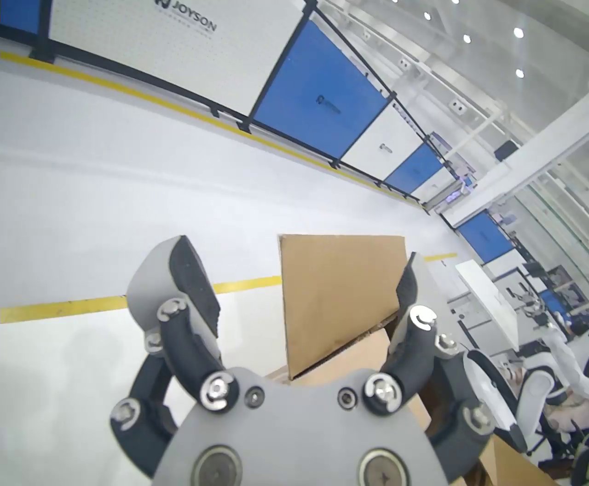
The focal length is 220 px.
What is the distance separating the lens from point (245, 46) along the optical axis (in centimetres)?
157.4

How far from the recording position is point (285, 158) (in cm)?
238.8

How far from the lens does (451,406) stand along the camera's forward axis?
0.06 m

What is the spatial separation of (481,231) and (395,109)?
4.47 metres

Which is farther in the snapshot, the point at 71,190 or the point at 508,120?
the point at 508,120

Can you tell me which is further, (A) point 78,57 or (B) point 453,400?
(A) point 78,57

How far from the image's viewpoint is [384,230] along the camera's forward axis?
9.688ft

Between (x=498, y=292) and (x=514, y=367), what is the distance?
0.88m

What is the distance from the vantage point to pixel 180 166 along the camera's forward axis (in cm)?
136.5

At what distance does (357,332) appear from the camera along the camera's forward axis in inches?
9.48

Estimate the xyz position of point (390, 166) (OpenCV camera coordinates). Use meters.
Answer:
(1.526, -1.295, 3.713)

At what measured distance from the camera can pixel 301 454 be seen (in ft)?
0.15

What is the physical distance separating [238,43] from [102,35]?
861 mm

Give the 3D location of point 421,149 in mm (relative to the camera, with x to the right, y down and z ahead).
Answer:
(2017, -1561, 3620)

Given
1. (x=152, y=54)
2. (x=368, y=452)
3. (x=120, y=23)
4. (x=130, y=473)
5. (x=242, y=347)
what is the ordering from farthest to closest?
1. (x=152, y=54)
2. (x=120, y=23)
3. (x=242, y=347)
4. (x=130, y=473)
5. (x=368, y=452)

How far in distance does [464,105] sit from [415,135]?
3080 mm

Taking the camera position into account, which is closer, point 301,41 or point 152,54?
point 152,54

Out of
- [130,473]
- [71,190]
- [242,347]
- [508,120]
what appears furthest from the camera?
[508,120]

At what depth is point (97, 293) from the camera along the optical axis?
29.74 inches

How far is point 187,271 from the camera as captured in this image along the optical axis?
91 mm

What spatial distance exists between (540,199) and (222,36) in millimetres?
7096

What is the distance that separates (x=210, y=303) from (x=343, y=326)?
0.523 feet

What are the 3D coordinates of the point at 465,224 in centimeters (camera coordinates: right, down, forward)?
(422.9, -47.8, 553.9)
